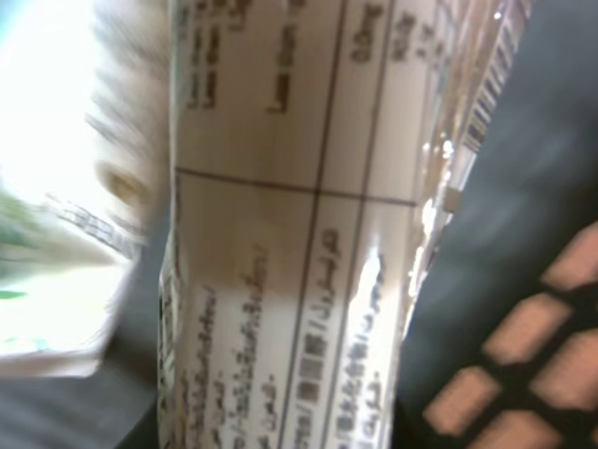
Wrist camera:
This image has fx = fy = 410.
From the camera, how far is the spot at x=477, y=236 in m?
0.172 m
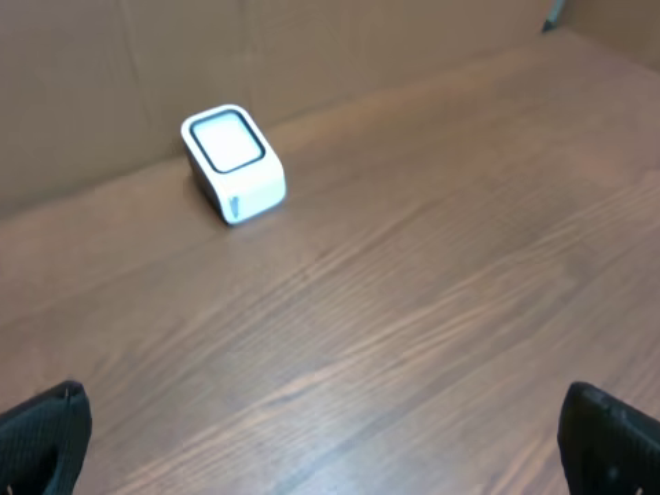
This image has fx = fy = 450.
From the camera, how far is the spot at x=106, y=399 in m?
0.410 m
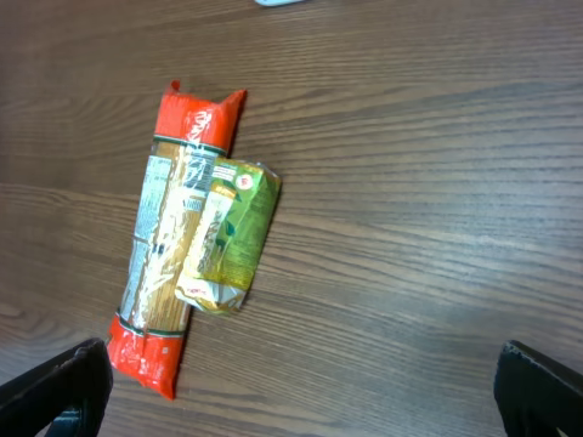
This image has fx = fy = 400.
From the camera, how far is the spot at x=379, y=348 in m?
0.312 m
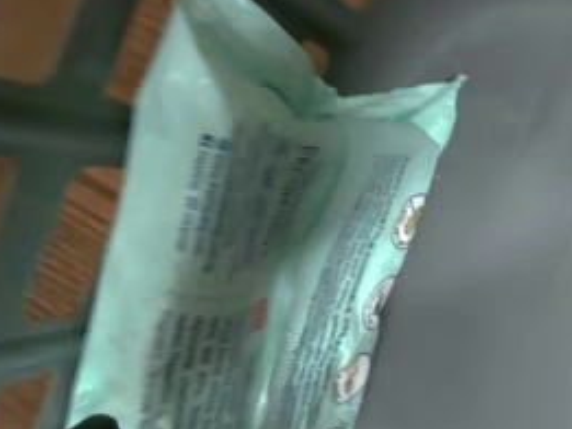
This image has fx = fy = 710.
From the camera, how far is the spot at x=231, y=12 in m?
0.100 m
